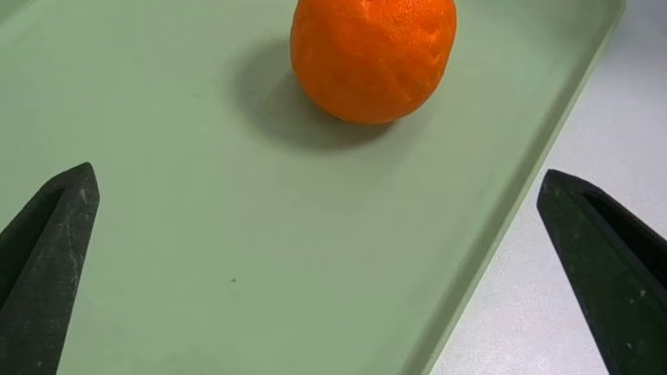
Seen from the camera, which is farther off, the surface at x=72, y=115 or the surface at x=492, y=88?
the surface at x=492, y=88

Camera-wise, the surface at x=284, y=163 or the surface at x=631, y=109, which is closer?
the surface at x=284, y=163

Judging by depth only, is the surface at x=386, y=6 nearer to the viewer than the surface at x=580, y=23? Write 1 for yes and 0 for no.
1

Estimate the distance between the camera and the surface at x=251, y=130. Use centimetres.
29.0 cm

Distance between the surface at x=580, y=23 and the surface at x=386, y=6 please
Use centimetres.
17.4 cm

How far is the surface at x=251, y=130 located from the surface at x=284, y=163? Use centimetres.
2.4 cm

